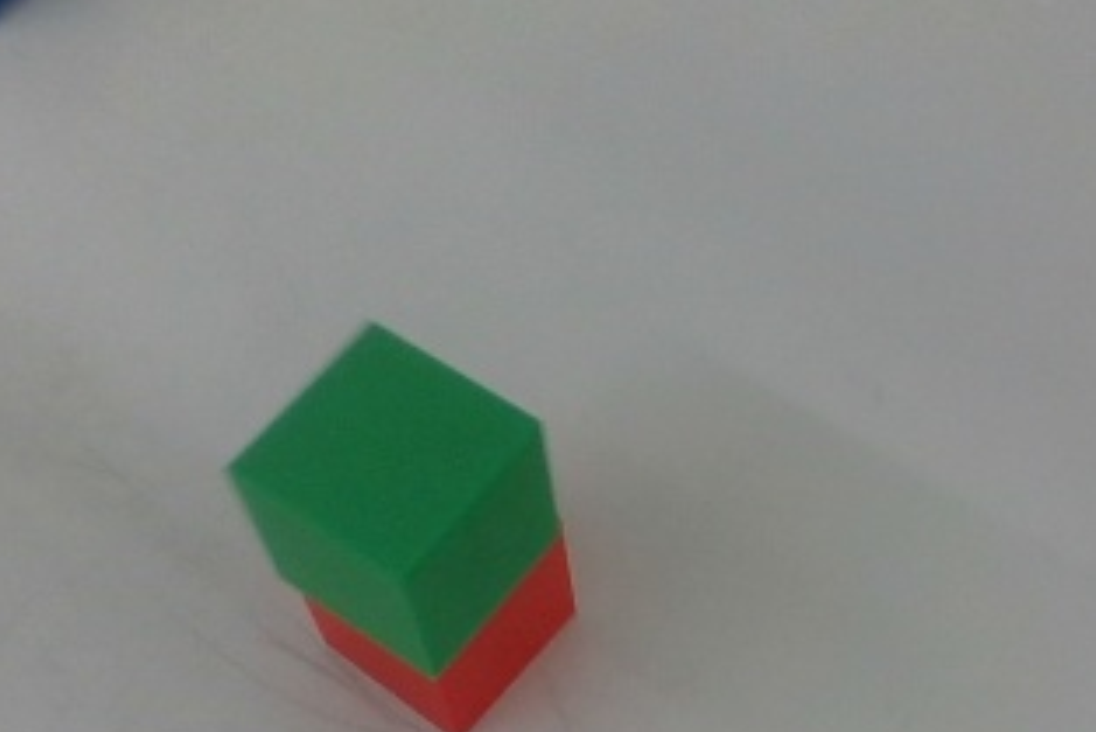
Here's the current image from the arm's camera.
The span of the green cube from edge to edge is 68 mm.
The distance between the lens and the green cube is 349 mm.
